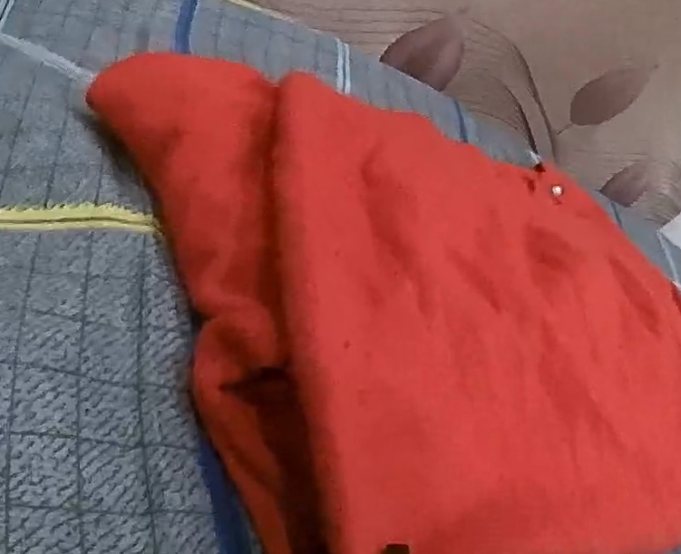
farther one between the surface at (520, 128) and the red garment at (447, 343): surface at (520, 128)
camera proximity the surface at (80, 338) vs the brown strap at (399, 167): can't see any brown strap
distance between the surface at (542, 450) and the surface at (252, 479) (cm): 11.6
